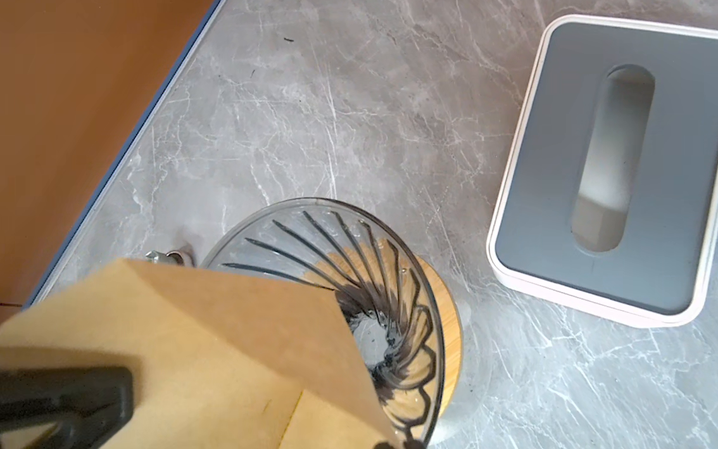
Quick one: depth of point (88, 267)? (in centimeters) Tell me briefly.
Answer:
Point (88, 267) appears at a camera distance of 45.8 cm.
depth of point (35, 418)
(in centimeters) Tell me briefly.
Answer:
The camera is separated from point (35, 418) by 10.3 cm.
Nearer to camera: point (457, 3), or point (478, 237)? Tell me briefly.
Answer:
Of point (457, 3) and point (478, 237), the camera is closer to point (478, 237).
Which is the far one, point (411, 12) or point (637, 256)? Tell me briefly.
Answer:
Between point (411, 12) and point (637, 256), the more distant from the lens is point (411, 12).
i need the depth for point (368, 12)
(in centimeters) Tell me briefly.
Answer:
Point (368, 12) appears at a camera distance of 41.4 cm.
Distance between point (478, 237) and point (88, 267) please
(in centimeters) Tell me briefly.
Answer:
The vector from point (478, 237) to point (88, 267) has a length of 38.5 cm.
